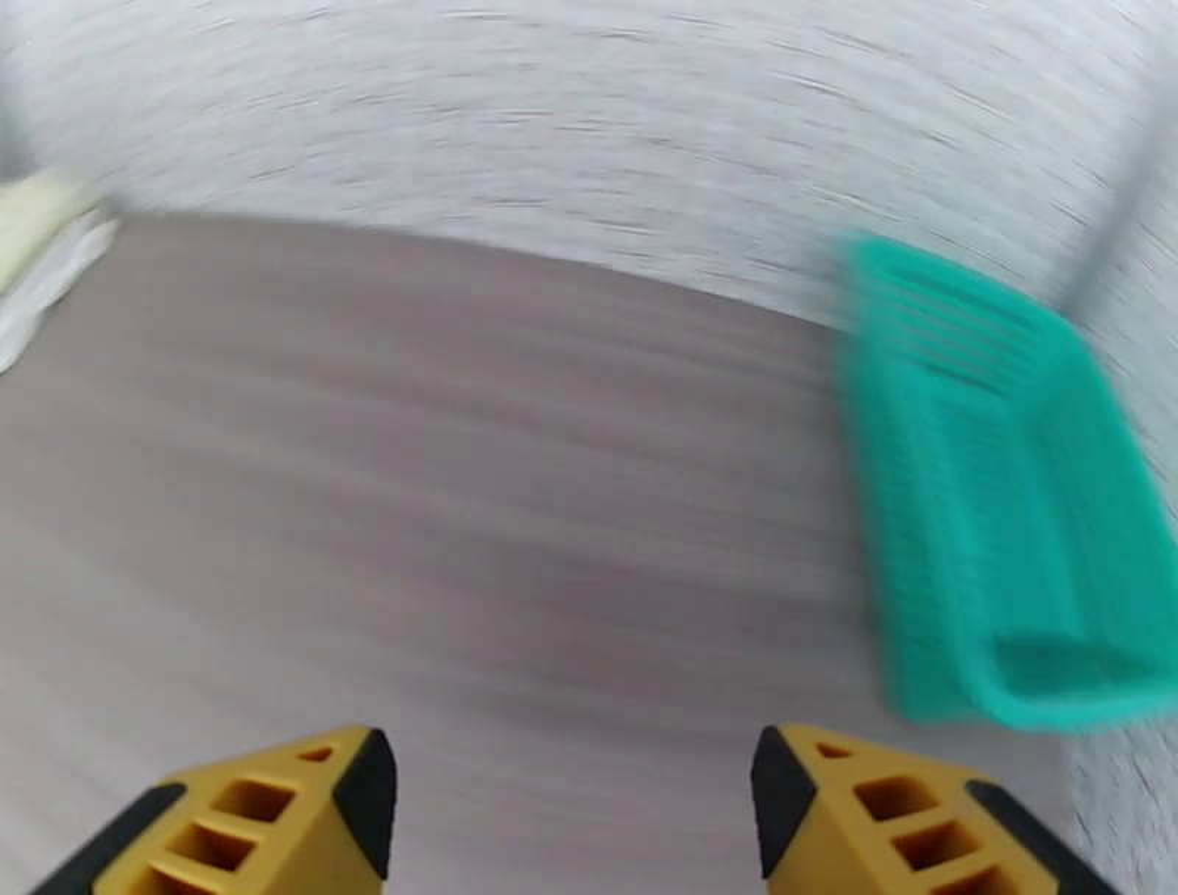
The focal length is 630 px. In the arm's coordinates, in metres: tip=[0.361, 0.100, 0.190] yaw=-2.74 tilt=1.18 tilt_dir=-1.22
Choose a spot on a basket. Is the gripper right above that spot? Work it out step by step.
Basket: pixel (1000, 501)
Where the gripper would land: (544, 840)
Gap right in the picture ≈ 0.342 m
Gap up in the picture ≈ 0.206 m
Picture right, in the arm's axes = (cos(yaw), sin(yaw)) = (cos(-2.74), sin(-2.74)) = (-0.920, -0.391)
Picture up, in the arm's axes = (-sin(yaw), cos(yaw)) = (0.391, -0.920)
Move = gap right × picture right + gap up × picture up = 0.342 × (-0.920, -0.391) + 0.206 × (0.391, -0.920) = (-0.234, -0.323) m
Goal = tip + move = (0.361, 0.100) + (-0.234, -0.323) = (0.127, -0.223) m
Distance to move = √((-0.234)² + (-0.323)²) = 0.399 m
Lined up (within 0.02 m)? 0.399 ≥ 0.02, so no
